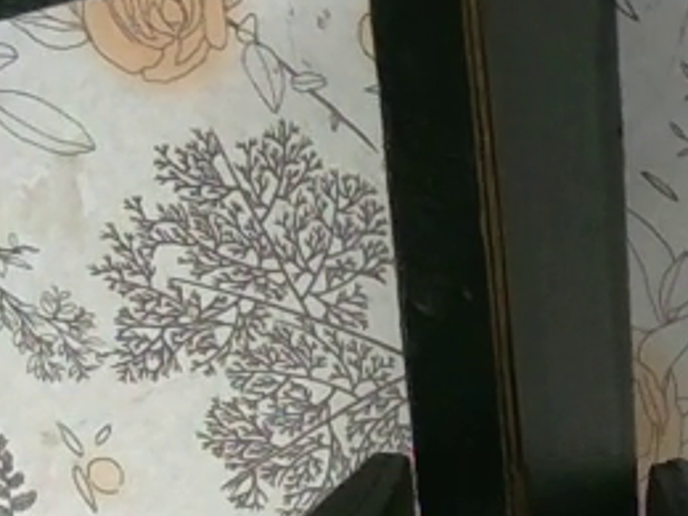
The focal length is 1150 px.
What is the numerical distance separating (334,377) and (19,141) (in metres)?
0.070

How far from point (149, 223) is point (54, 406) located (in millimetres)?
42

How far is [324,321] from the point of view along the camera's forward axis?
0.214 m

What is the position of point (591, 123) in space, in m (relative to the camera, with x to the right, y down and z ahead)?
(0.026, -0.014, 0.120)

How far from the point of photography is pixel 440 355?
12.0 centimetres

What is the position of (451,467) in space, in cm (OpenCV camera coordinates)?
(1.2, 2.3, 12.2)

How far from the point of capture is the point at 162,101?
212mm

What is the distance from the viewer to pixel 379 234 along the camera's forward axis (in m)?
0.208

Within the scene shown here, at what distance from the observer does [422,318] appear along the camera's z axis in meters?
0.121

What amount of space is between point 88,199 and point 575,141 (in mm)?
123

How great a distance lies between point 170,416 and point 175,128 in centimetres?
5.5

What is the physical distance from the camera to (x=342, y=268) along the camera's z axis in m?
0.211

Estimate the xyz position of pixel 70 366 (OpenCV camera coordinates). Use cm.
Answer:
(-5.1, 2.1, 22.7)

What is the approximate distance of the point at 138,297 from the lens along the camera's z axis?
0.724 ft

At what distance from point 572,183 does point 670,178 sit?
3.33 inches

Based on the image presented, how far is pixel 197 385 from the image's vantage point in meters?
0.222

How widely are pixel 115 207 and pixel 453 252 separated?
11.5 cm

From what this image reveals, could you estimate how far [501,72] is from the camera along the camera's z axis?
10.4 cm
